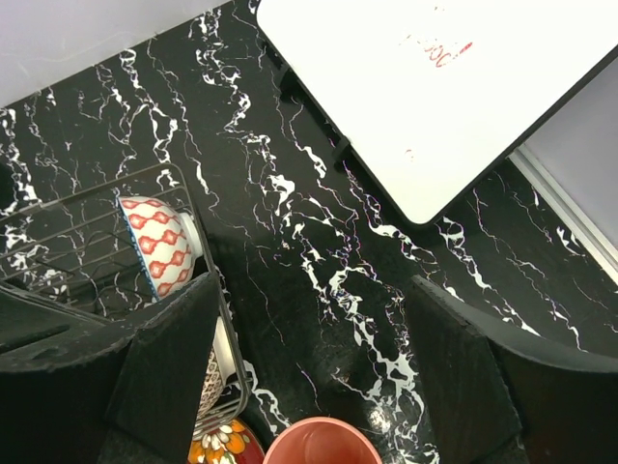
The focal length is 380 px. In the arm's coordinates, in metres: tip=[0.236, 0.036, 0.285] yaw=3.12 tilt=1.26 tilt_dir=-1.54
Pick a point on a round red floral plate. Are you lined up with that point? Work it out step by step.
Round red floral plate: at (230, 444)
Going straight down, the gripper lands at: (352, 350)
Offset right in the image ≈ -0.124 m
Offset up in the image ≈ -0.090 m
Image right, in the arm's axes = (cos(yaw), sin(yaw)) = (cos(3.12), sin(3.12)) = (-1.000, 0.022)
Image up, in the arm's axes = (-sin(yaw), cos(yaw)) = (-0.022, -1.000)
Move = offset right × image right + offset up × image up = -0.124 × (-1.000, 0.022) + (-0.090) × (-0.022, -1.000) = (0.126, 0.087) m
New position = tip + move = (0.236, 0.036) + (0.126, 0.087) = (0.362, 0.123) m
Length of the move = √(0.126² + 0.087²) = 0.153 m
Lined up (within 0.02 m)? 0.153 ≥ 0.02, so no
